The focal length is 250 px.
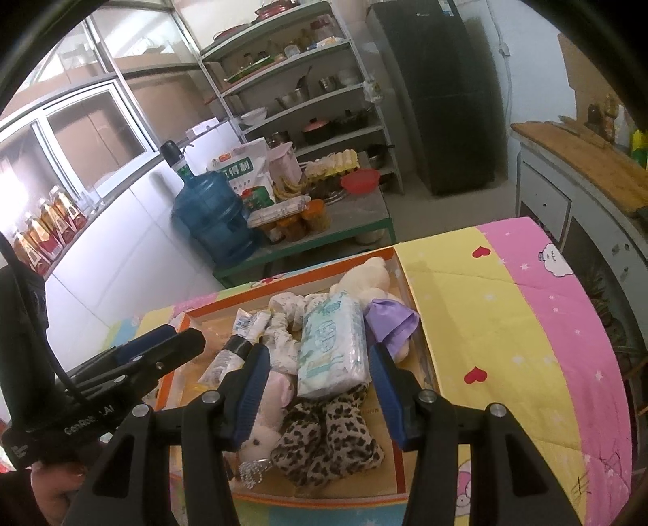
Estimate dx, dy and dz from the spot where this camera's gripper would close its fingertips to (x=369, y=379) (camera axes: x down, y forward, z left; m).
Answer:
(0.028, 0.026, -0.031)

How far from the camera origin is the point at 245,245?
1011 millimetres

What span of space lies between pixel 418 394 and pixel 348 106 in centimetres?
207.4

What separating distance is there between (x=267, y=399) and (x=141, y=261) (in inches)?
31.92

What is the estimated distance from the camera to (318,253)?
1.657 meters

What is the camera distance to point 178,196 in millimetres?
858

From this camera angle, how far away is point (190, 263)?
94.9 centimetres

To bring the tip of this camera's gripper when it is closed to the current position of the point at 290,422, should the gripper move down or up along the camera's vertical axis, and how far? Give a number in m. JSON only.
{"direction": "down", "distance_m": 0.068}

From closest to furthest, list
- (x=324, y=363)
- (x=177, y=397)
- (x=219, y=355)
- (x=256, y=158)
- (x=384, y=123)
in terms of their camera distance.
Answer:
1. (x=324, y=363)
2. (x=219, y=355)
3. (x=177, y=397)
4. (x=256, y=158)
5. (x=384, y=123)

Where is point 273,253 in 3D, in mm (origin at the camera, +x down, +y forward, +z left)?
(-115, 971, 187)

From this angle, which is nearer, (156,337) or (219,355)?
(156,337)

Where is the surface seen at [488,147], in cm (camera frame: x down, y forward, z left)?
(-98.5, 130.1, -121.6)

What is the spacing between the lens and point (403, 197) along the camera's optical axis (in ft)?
5.866

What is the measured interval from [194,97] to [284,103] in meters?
0.746

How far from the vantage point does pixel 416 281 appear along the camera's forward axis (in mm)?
249

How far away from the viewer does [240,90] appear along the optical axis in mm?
1409

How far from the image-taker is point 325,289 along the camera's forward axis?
0.931 ft

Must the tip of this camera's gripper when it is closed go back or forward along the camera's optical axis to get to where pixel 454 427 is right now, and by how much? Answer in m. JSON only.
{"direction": "back", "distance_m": 0.070}

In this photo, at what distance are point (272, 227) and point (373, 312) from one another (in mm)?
836

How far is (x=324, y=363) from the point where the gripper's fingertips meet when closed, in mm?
47

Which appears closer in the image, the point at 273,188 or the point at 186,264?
the point at 186,264

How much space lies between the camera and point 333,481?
0.474 feet

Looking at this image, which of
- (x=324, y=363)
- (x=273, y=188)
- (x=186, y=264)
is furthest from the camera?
(x=273, y=188)

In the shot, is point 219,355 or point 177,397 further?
point 177,397

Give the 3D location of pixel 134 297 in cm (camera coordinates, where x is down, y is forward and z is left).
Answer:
(4.8, 65.3, 61.9)

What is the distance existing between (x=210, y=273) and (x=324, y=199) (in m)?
0.621

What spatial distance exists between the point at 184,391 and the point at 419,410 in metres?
0.297
